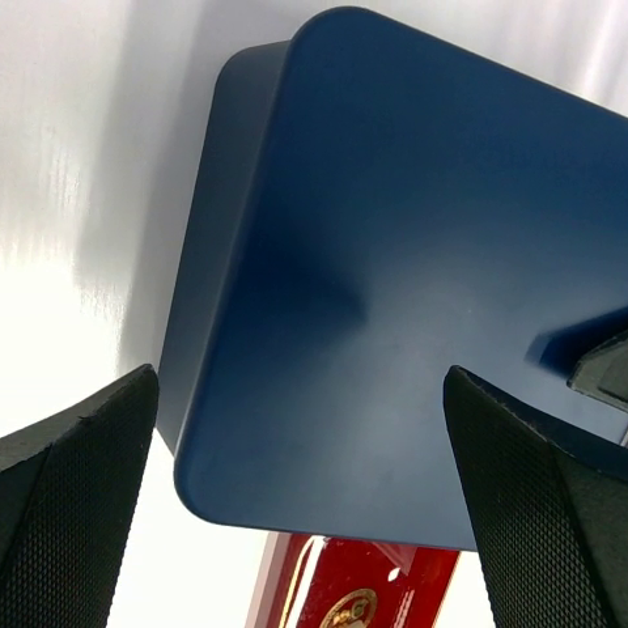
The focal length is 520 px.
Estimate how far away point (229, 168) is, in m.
0.167
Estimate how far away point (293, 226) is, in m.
0.150
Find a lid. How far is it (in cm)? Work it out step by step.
Location: (441, 289)
Opposite edges: (314, 533), (508, 70)
Size in pixels = √((508 - 314)² + (533 - 70)²) = 502 px
Real size ≈ 17.0 cm
Depth = focal length · real size / size in pixels = 520 · 17.0 / 502 = 17.6 cm
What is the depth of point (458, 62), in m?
0.149
